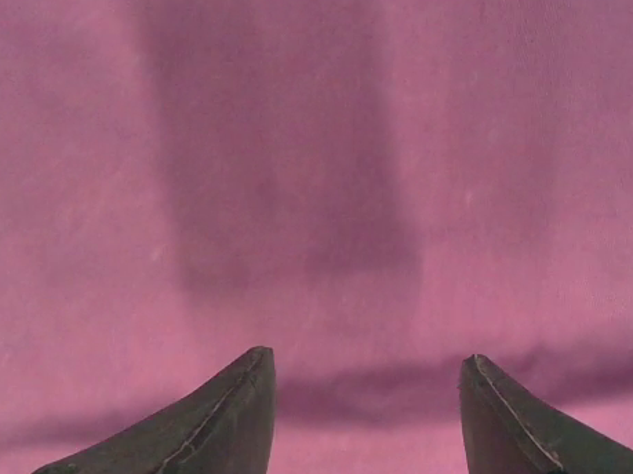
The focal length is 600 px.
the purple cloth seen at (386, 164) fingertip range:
5.6 centimetres
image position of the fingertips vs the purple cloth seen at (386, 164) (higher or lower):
lower
